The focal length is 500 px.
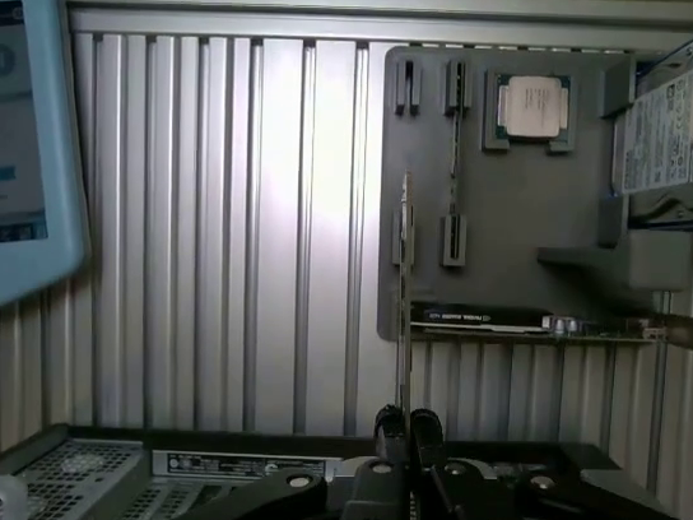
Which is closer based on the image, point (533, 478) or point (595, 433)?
point (533, 478)

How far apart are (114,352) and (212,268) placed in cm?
10.1

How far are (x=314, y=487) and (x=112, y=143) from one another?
14.20 inches

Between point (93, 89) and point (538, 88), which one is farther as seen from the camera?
point (93, 89)

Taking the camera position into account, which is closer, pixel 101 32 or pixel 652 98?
pixel 652 98

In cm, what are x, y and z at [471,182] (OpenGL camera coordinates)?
(9.2, 5.6, -36.6)

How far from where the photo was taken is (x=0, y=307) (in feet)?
1.29

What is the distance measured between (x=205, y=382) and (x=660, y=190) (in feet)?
1.11

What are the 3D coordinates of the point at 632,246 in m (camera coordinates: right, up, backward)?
(0.135, 0.006, -0.232)

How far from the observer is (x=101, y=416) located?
38.9 cm

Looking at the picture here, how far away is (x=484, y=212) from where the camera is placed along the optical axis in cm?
36.6

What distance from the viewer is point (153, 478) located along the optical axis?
14.49 inches

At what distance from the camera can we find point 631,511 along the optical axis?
0.280ft

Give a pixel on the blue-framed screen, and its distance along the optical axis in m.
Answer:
(7, 131), 0.353 m

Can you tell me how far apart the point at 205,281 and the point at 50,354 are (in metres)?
0.14

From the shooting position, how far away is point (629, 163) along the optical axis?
33.1 cm

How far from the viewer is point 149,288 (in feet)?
1.27

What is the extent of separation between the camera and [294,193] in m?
0.38
